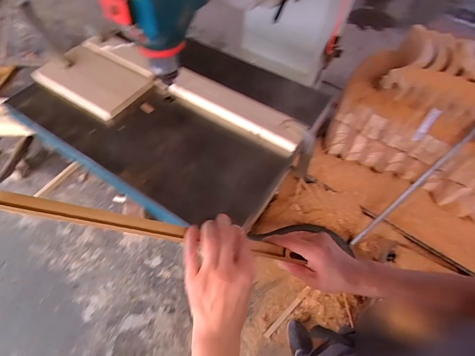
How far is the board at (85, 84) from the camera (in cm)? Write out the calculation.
Edge pixels: (32, 74), (153, 84)
True size: about 37.8 cm
Size in the image = sqrt((153 - 32)^2 + (84 - 74)^2) = 121 px
Focal length: about 280 px
Depth = focal length * true size / size in the image = 280 * 37.8 / 121 = 87.5 cm
